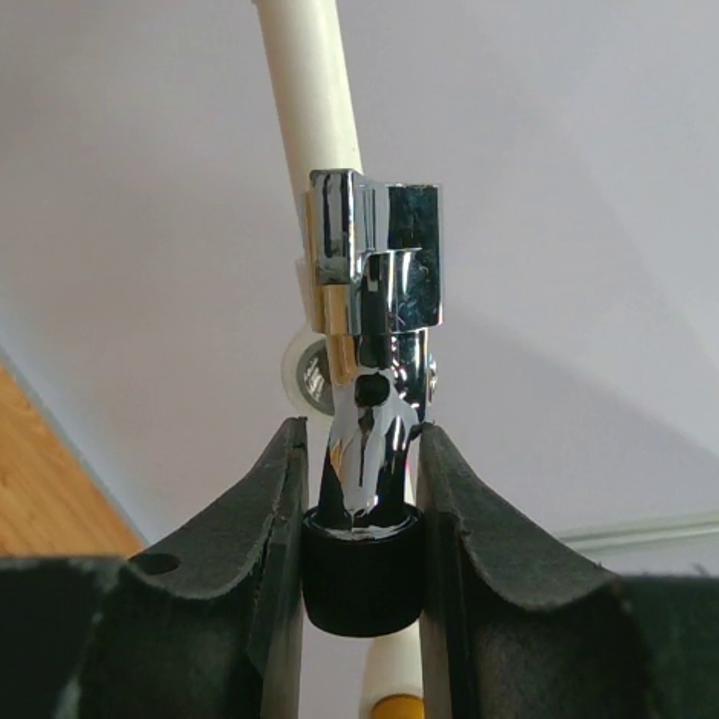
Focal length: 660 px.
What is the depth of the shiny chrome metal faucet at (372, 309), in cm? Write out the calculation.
True span ~ 6.2 cm
Opposite edges: (370, 180), (378, 538)
Span in pixels = sqrt((378 - 370)**2 + (538 - 180)**2) = 358 px
Depth = focal length * true span / span in pixels = 660 * 6.2 / 358 = 11.4 cm
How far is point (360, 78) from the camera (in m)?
0.511
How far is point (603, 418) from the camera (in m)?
0.815
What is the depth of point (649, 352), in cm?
74.0
